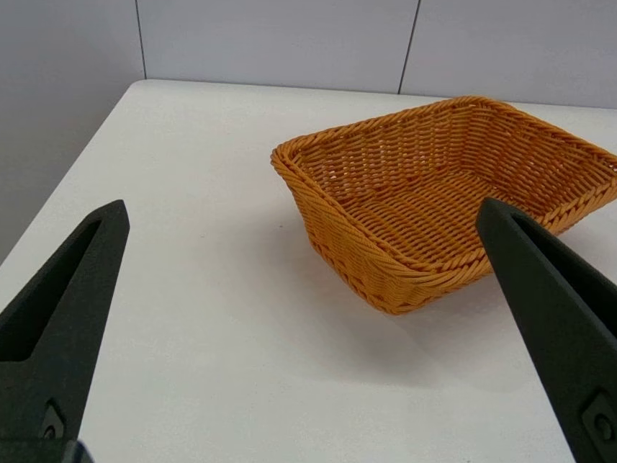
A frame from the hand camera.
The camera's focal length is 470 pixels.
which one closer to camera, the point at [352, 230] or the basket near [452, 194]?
The point at [352, 230].

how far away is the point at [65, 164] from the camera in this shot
Approx. 31.1 inches.

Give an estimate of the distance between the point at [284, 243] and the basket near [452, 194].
Approx. 8.1 inches.

